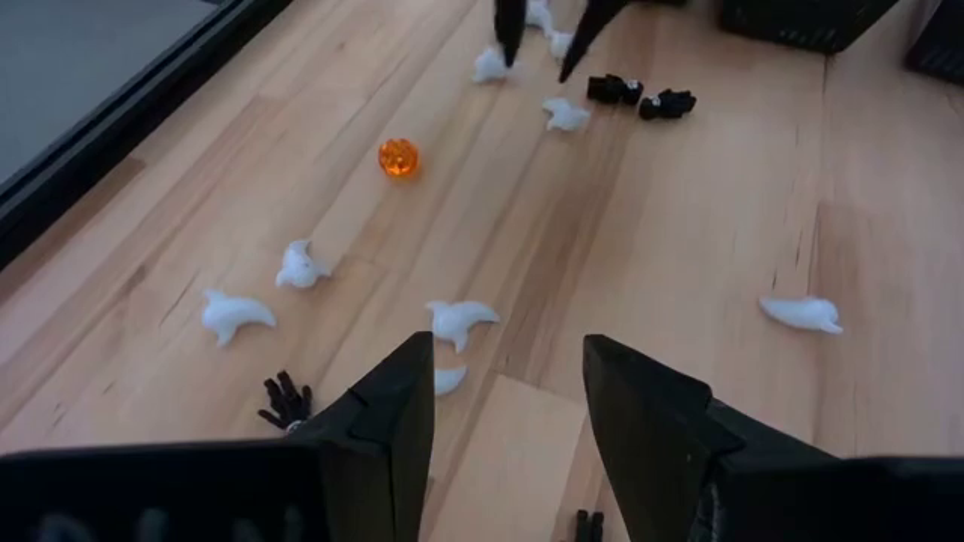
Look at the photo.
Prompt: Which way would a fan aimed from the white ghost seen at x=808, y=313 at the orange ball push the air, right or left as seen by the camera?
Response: left

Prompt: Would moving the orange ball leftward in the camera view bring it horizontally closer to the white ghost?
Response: no

